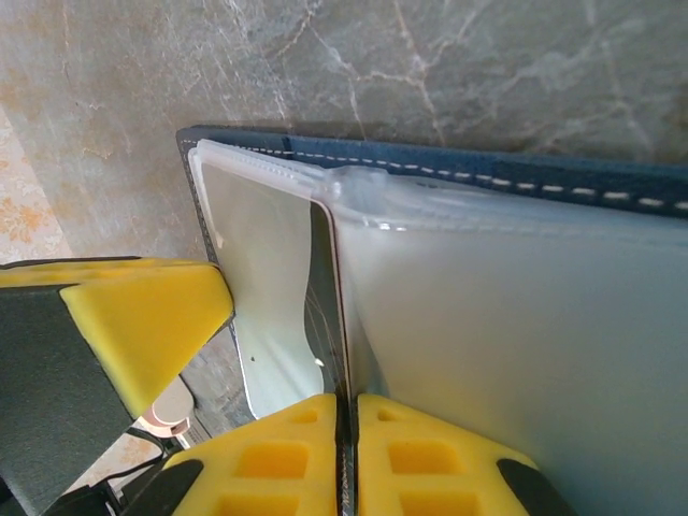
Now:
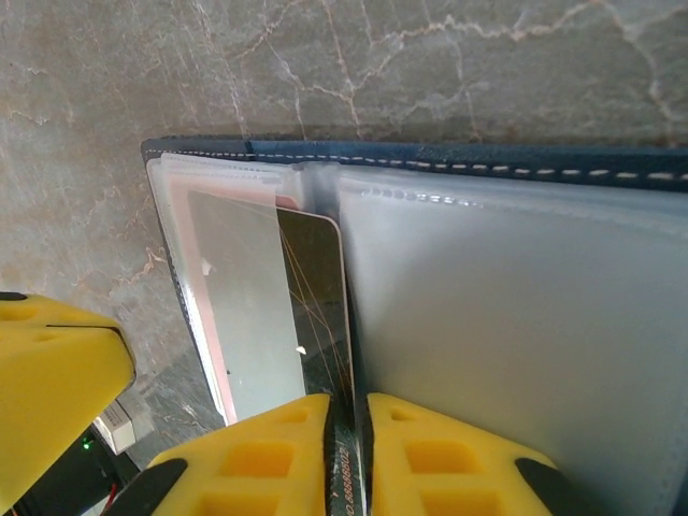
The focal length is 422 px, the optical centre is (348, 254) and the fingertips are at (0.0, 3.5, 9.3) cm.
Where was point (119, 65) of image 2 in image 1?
[163, 86]
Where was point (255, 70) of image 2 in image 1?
[299, 65]
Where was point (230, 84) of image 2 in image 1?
[273, 87]
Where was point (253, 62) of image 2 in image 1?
[296, 57]
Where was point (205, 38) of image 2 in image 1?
[242, 38]
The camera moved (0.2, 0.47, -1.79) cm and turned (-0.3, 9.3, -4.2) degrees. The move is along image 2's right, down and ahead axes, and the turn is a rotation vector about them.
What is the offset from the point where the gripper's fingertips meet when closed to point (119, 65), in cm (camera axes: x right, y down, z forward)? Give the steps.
Same point in image 1: (163, 86)
Lens distortion: small
Without the rotation = (163, 86) rotated by (0.3, -9.3, 4.2) degrees = (88, 51)
Parallax in x = 88 − 119 = -31 px
Pixels from centre = 88 − 348 = -260 px
Depth = (focal length × move right − pixels from centre × move ahead) ÷ parallax = (422 × 0.2 − (-260) × (-1.79)) ÷ (-31) = (84.4 − 465.4) ÷ (-31) = -381 ÷ (-31) = 12.3 cm
Right of the camera ≈ -6.8 cm
Down from the camera ≈ -5.6 cm
Offset = (right, down, depth) − fingertips = (-6.8, -5.6, 12.3) − (0.0, 3.5, 9.3) = (-6.8, -9.1, 3.0) cm
Between the fingers? no
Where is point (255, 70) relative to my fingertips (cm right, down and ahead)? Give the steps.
Same point in image 1: (299, 65)
Lens distortion: small
Without the rotation = (299, 65) rotated by (0.3, -9.3, 4.2) degrees = (242, 51)
Parallax in y = 51 − 70 = -19 px
Pixels from centre = 51 − 254 = -203 px
Depth = (focal length × move down − pixels from centre × move ahead) ÷ parallax = (422 × 0.47 − (-203) × (-1.79)) ÷ (-19) = (198.34 − 363.37) ÷ (-19) = -165.03 ÷ (-19) = 8.7 cm
Right of the camera = (x − centre x) × depth ÷ focal length = (255 − 348) × 8.7 ÷ 422 = -1.9 cm
Down from the camera = (y − centre y) × depth ÷ focal length = (70 − 254) × 8.7 ÷ 422 = -3.8 cm
Offset = (right, down, depth) − fingertips = (-1.9, -3.8, 8.7) − (0.0, 3.5, 9.3) = (-1.9, -7.3, -0.6) cm
Between the fingers? no
